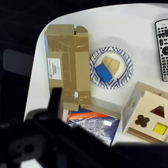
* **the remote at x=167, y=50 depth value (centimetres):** 70.0
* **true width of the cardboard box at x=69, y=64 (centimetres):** 14.6
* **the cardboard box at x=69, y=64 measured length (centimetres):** 30.0
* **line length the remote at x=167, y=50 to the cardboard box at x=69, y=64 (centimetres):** 32.0
